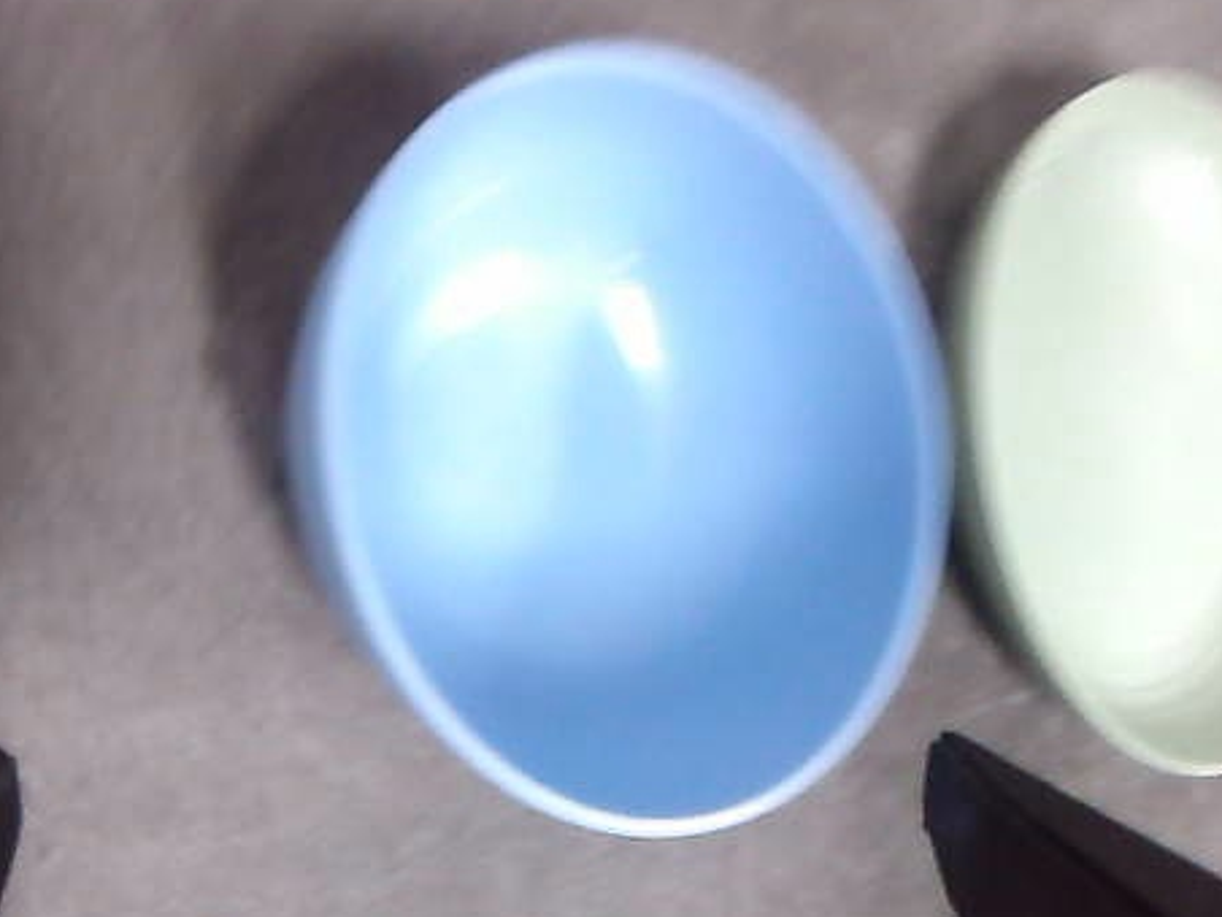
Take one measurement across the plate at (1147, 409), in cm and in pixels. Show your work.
Real span ≈ 19.3 cm
Edges: (1135, 71), (1135, 758)
Span in the image = 758 − 71 = 687 px
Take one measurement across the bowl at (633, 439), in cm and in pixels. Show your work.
Real span ≈ 13.8 cm
Edges: (415, 133), (849, 750)
Span in the image = √((849 − 415)² + (750 − 133)²) = 754 px
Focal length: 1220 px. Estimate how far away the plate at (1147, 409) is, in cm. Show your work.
Depth = focal length × real span / span in the image = 1220 × 19.3 / 687 = 34.3 cm
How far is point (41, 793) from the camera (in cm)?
20.9
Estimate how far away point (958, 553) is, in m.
0.331
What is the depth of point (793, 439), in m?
0.268
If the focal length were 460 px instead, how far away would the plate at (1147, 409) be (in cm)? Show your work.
Depth = focal length × real span / span in the image = 460 × 19.3 / 687 = 12.9 cm
